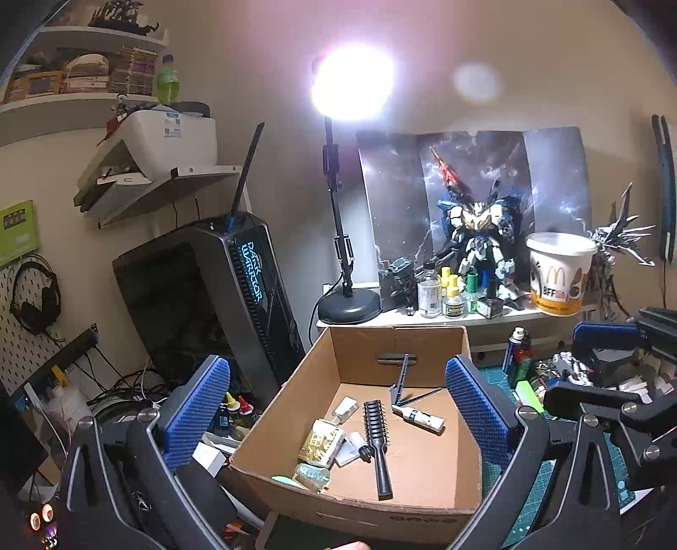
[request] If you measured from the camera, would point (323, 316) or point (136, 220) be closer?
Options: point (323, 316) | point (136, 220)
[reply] point (323, 316)
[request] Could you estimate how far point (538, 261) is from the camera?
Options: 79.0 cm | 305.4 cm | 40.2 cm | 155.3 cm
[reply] 40.2 cm
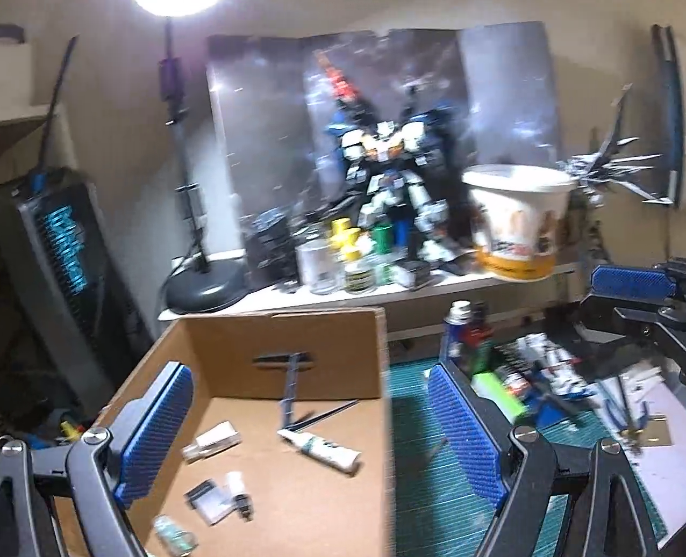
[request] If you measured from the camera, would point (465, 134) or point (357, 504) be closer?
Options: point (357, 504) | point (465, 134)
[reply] point (357, 504)
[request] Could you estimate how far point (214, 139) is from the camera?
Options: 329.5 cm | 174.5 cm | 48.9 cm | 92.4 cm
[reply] 48.9 cm
